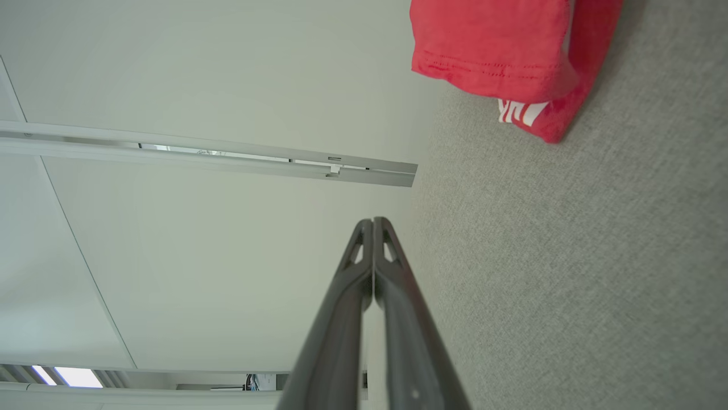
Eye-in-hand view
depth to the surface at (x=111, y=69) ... 25 inches
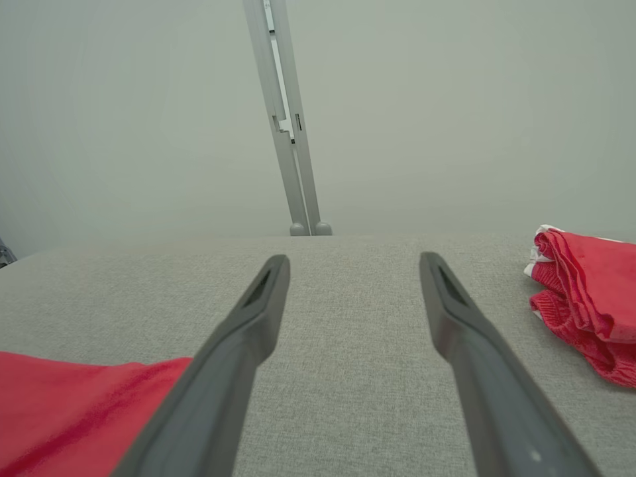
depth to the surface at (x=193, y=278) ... 17 inches
